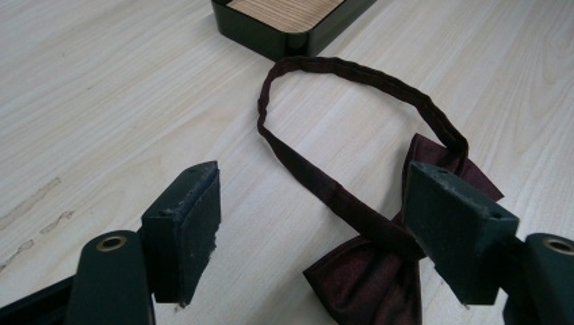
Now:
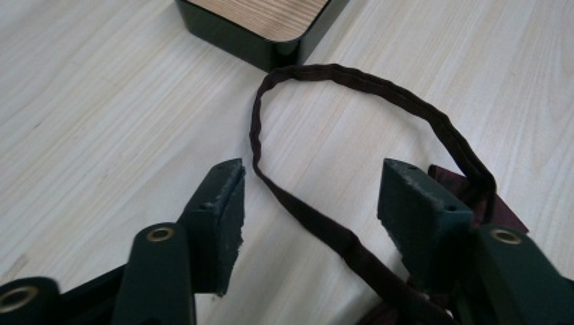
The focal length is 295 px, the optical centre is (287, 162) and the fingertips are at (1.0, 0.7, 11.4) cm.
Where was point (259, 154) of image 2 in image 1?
[264, 119]
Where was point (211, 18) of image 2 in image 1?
[238, 17]
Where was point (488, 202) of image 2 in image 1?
[460, 160]
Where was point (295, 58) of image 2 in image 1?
[305, 53]
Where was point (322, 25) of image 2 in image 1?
[331, 29]
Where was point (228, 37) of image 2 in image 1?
[250, 35]
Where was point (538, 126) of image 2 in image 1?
[519, 121]
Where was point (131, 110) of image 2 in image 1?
[165, 83]
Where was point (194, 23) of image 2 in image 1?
[225, 26]
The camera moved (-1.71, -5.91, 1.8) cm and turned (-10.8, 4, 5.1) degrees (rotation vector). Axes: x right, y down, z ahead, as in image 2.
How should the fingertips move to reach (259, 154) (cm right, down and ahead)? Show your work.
Match in image 1: (264, 119)
Lens distortion: small
Without the rotation = (264, 119) rotated by (10.8, -4, -5.1) degrees = (235, 63)
Parallax in y = 63 − 154 = -91 px
Pixels from centre = 63 − 162 = -99 px
Depth = (focal length × move down − pixels from centre × move ahead) ÷ parallax = (295 × (-5.91) − (-99) × 1.8) ÷ (-91) = (-1743.45 − (-178.2)) ÷ (-91) = -1565.25 ÷ (-91) = 17.2 cm
Right of the camera = (x − centre x) × depth ÷ focal length = (259 − 287) × 17.2 ÷ 295 = -1.6 cm
Down from the camera = (y − centre y) × depth ÷ focal length = (154 − 162) × 17.2 ÷ 295 = -0.5 cm
Offset = (right, down, depth) − fingertips = (-1.6, -0.5, 17.2) − (1.0, 0.7, 11.4) = (-2.6, -1.2, 5.8) cm
Between the fingers? no
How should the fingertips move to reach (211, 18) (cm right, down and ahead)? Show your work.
Match in image 1: (238, 17)
Lens distortion: small
Without the rotation = (238, 17) rotated by (10.8, -4, -5.1) degrees = (192, -56)
Parallax in y = -56 − 18 = -74 px
Pixels from centre = -56 − 162 = -218 px
Depth = (focal length × move down − pixels from centre × move ahead) ÷ parallax = (295 × (-5.91) − (-218) × 1.8) ÷ (-74) = (-1743.45 − (-392.4)) ÷ (-74) = -1351.05 ÷ (-74) = 18.3 cm
Right of the camera = (x − centre x) × depth ÷ focal length = (211 − 287) × 18.3 ÷ 295 = -4.7 cm
Down from the camera = (y − centre y) × depth ÷ focal length = (18 − 162) × 18.3 ÷ 295 = -8.9 cm
Offset = (right, down, depth) − fingertips = (-4.7, -8.9, 18.3) − (1.0, 0.7, 11.4) = (-5.7, -9.6, 6.9) cm
Between the fingers? no
